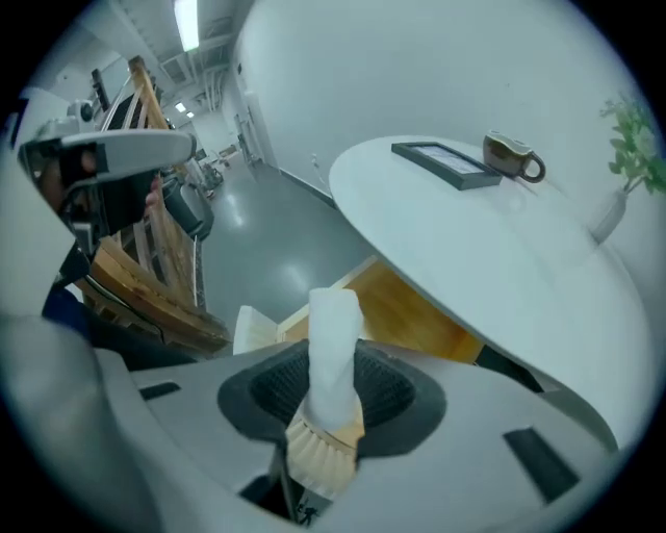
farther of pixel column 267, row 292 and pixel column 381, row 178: pixel column 267, row 292
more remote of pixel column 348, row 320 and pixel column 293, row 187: pixel column 293, row 187
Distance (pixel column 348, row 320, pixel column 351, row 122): 102.4 cm
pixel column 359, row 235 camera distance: 12.8 cm
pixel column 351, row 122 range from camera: 69.4 cm
